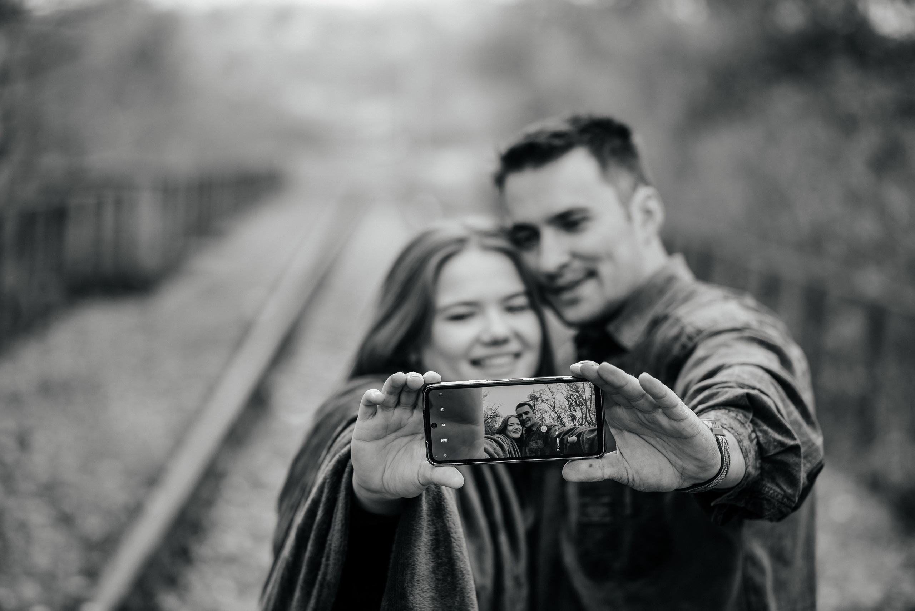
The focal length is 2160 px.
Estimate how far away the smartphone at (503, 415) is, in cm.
200.8
